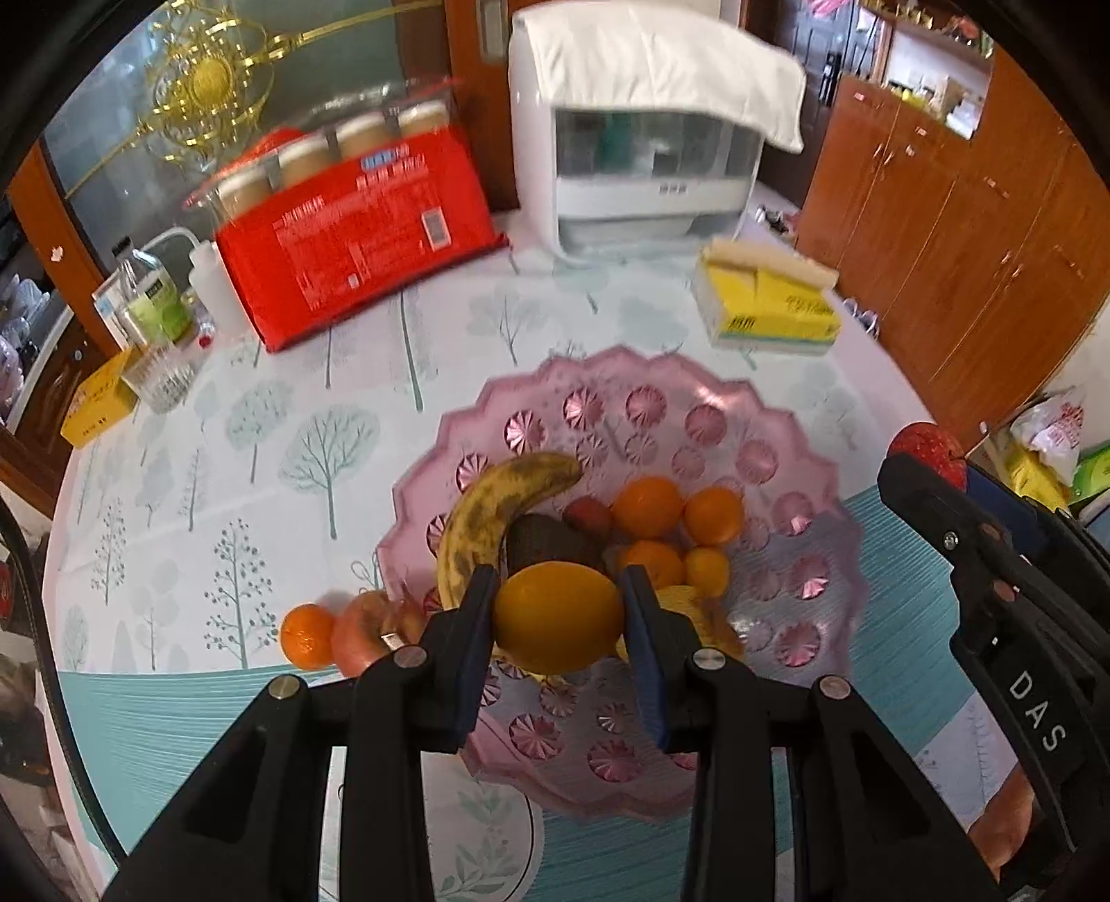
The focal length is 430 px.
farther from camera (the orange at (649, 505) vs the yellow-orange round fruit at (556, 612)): The orange.
